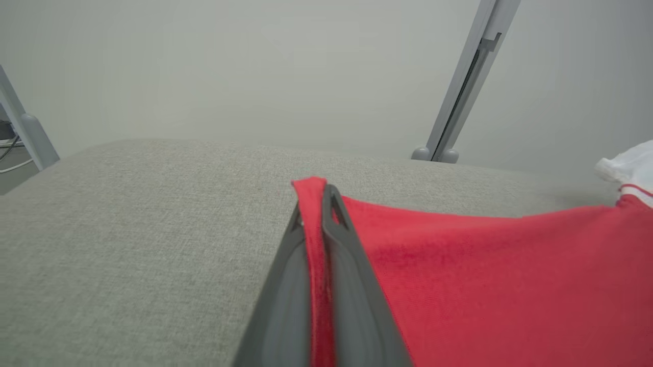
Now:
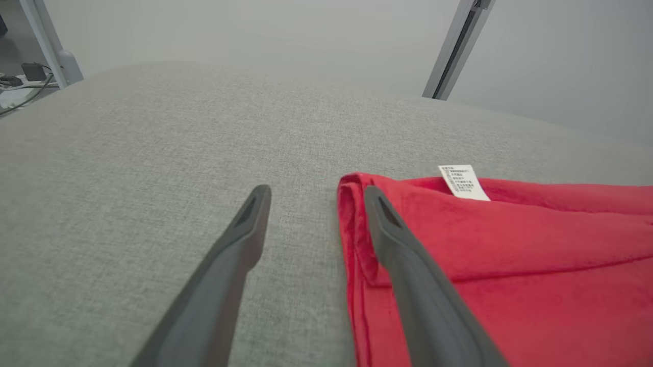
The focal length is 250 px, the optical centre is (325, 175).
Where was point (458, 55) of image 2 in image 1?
[463, 102]
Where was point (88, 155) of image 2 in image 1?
out of view
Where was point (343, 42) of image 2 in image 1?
[338, 95]
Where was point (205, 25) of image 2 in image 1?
[185, 84]
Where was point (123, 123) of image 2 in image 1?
[52, 303]
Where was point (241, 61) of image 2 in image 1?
[226, 120]
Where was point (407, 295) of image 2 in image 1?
on the gripper
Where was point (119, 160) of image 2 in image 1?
out of view
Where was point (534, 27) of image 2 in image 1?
[542, 70]
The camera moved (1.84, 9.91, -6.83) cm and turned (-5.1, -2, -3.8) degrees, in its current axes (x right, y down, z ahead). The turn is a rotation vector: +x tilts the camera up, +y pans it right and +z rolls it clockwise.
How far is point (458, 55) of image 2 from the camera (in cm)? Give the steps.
Same point in image 1: (463, 102)
Lens distortion: small
With the camera's turn undone = (463, 102) rotated by (5.1, 2, 3.8) degrees = (484, 86)
Parallax in y = 86 - 55 = 31 px
Pixels from centre = 86 - 175 = -89 px
Depth = (focal length * move down - pixels from centre * move ahead) / parallax = (250 * 9.91 - (-89) * (-6.83)) / 31 = (2477.5 - 607.87) / 31 = 1869.63 / 31 = 60.3 cm
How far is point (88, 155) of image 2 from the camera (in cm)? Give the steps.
Same point in image 1: out of view, so can't triangulate
Estimated depth: about 18.2 cm
